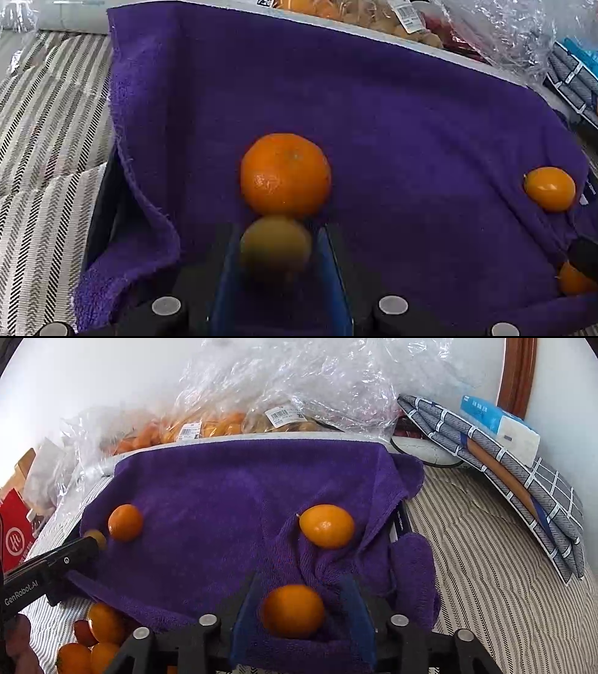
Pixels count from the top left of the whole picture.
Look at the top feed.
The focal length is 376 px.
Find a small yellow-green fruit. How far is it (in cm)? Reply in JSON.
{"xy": [274, 246], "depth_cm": 12.6}
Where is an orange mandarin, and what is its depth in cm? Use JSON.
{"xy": [285, 174], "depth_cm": 15.2}
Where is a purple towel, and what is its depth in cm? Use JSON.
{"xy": [406, 131], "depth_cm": 23.9}
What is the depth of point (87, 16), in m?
0.232
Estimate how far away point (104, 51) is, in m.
0.235
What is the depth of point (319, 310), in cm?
13.8
